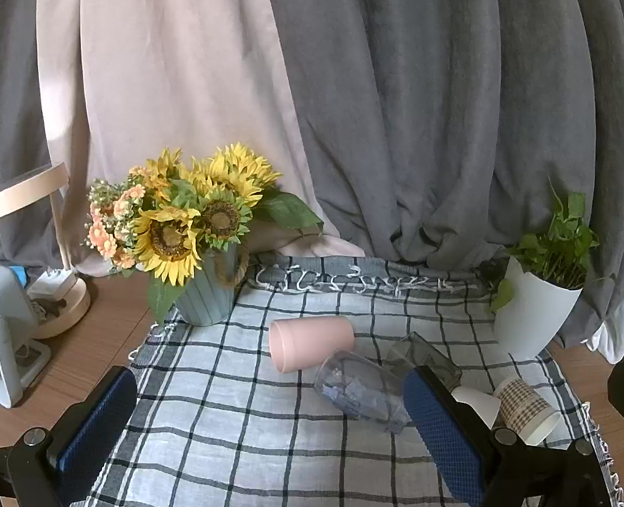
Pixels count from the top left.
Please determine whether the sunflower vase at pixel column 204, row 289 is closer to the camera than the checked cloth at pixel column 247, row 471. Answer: Nope
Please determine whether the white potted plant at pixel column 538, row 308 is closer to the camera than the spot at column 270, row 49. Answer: Yep
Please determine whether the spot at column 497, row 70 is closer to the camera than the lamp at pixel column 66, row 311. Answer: Yep
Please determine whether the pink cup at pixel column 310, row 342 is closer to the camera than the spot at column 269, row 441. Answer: Nope
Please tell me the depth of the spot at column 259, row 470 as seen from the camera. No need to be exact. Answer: I'd estimate 0.30 m.
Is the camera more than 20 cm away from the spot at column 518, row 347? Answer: Yep
